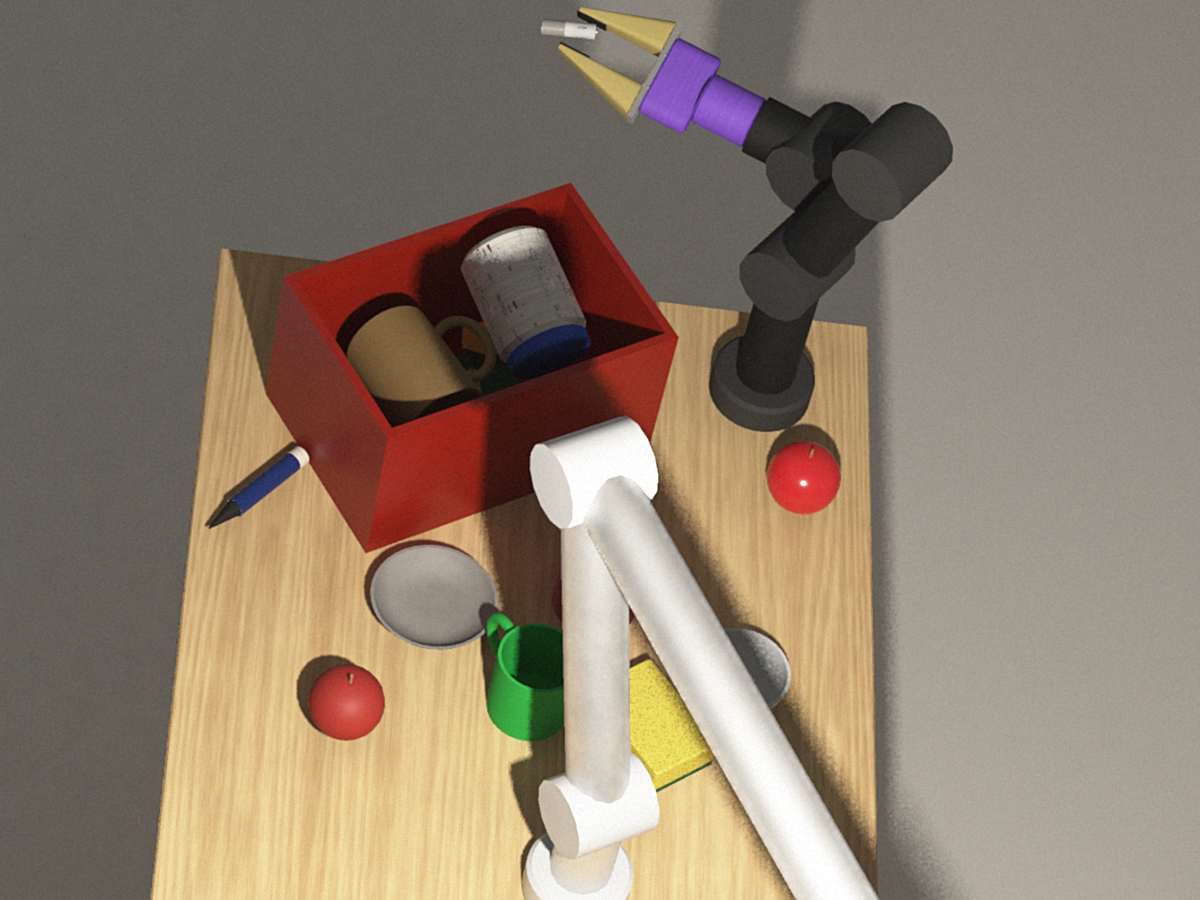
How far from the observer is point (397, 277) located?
3.915 meters

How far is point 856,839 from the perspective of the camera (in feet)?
12.351

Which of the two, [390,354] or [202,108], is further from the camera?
[202,108]

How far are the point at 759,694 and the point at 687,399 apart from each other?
79.3cm

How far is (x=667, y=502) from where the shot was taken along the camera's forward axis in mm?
3963

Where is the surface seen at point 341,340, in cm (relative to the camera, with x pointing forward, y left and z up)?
(394.8, 23.9, 10.1)

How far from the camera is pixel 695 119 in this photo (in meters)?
3.899

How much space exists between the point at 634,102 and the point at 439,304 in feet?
0.889

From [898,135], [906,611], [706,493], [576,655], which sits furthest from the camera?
[906,611]

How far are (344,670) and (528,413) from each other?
0.976 ft

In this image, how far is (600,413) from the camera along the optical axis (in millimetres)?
3897

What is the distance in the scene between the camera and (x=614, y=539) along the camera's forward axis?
333.9 cm

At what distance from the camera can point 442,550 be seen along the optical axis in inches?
152.02

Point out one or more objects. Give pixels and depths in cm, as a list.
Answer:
- battery (569, 29): 391.6 cm
- sponge (663, 728): 376.3 cm

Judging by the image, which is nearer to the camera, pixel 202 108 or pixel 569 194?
pixel 569 194

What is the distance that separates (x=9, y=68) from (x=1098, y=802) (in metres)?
1.613

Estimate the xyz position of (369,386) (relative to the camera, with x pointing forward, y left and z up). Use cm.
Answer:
(386.9, 20.9, 5.7)

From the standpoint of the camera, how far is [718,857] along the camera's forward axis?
373.0 cm
